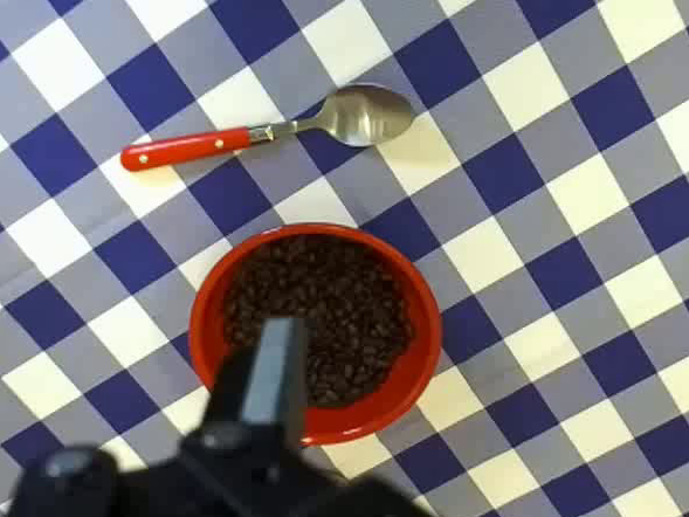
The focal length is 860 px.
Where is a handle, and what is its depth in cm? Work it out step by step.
Position in the image: (183, 149)
Endpoints: (121, 161), (249, 135)
Apparent span = √((249 - 121)² + (161 - 135)²) = 131 px
True span ≈ 8.5 cm
Depth = focal length × true span / apparent span = 860 × 8.5 / 131 = 55.8 cm
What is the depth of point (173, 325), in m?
0.615
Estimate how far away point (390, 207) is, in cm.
58.1
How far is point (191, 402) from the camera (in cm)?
64.2
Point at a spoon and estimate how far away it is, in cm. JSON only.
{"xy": [365, 114], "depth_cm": 53.4}
